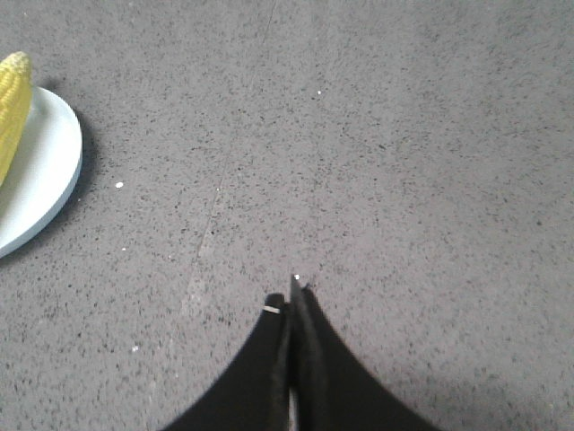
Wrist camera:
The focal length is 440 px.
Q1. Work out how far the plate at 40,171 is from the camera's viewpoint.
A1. About 35.9 centimeters

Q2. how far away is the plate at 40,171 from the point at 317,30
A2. About 28.7 centimeters

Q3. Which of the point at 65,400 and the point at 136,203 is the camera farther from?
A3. The point at 136,203

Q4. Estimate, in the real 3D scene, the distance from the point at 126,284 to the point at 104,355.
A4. About 4.8 centimeters

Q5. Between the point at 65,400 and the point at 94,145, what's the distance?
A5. About 20.2 centimeters

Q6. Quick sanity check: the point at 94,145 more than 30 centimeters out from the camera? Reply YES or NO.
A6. YES

